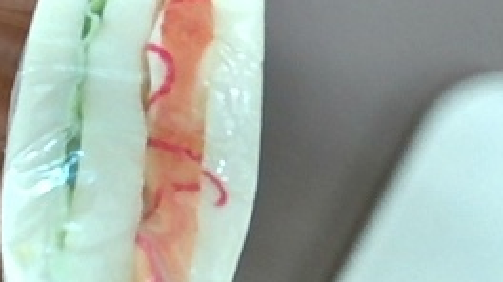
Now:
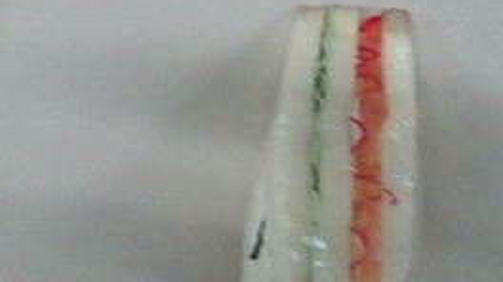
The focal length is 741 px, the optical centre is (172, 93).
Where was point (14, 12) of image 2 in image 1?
[394, 273]
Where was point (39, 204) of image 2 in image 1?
out of view
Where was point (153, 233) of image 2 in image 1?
out of view
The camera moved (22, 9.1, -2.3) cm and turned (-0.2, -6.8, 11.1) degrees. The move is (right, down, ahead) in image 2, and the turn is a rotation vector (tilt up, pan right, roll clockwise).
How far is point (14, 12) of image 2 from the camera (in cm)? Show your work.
Match in image 1: (394, 273)
Lens distortion: small
Without the rotation = (394, 273) rotated by (0.2, 6.8, -11.1) degrees = (526, 222)
Disparity in x = 526 - 14 = 512 px
Pixels from centre = 526 - 172 = 354 px
Depth = (focal length * move right - pixels from centre * move ahead) / disparity = (741 * 22 - 354 * (-2.3)) / 512 = (16302 - (-814.2)) / 512 = 17116.2 / 512 = 33.4 cm
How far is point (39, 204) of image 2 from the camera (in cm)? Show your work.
Match in image 1: out of view, so can't triangulate
Estimated depth: about 35.5 cm
